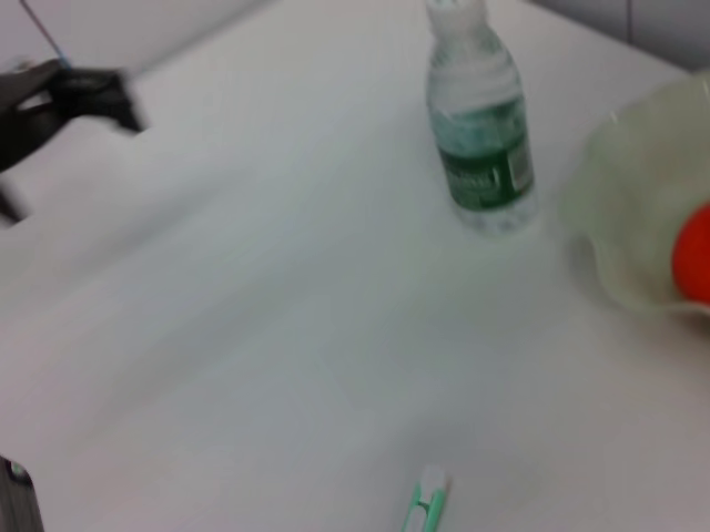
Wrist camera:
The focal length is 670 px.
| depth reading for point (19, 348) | 21.2 inches |
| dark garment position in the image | no dark garment in this image |
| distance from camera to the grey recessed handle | not found |
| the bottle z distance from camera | 15.7 inches |
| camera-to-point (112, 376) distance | 19.4 inches |
